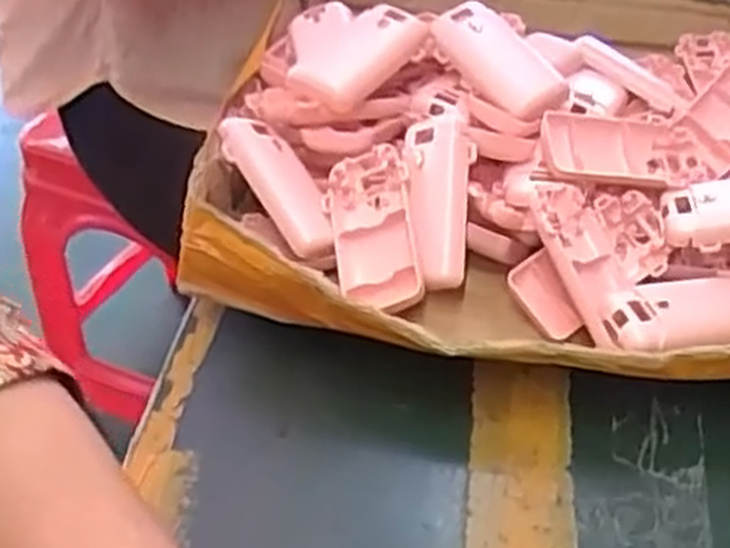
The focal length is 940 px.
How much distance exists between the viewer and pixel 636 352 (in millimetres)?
426

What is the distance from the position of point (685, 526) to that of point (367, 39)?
0.366 meters

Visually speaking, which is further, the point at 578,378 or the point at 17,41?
the point at 17,41

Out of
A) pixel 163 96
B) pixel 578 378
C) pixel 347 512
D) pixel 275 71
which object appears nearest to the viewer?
pixel 347 512

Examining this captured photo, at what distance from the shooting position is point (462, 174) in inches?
19.37

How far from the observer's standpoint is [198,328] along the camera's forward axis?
51.3 cm

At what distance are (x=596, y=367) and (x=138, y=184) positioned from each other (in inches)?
27.69

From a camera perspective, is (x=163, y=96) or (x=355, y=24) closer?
(x=355, y=24)

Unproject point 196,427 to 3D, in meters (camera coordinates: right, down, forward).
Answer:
(-0.078, 0.073, 0.467)

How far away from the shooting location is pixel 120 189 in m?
1.048

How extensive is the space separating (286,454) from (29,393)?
0.503ft

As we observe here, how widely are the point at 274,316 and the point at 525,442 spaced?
143mm

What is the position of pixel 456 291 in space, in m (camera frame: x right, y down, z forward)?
(0.051, 0.010, 0.509)

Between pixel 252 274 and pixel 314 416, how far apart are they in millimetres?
77

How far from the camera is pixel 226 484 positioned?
1.459 ft

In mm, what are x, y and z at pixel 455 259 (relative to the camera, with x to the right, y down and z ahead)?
(48, -7, 482)

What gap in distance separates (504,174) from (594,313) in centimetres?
10.7

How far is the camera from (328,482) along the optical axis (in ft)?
1.464

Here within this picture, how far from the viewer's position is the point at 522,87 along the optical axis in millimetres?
571

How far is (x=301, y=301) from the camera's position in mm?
462

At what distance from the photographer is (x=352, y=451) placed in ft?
1.511

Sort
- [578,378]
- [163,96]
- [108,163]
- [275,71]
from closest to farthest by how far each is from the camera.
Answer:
[578,378] < [275,71] < [163,96] < [108,163]
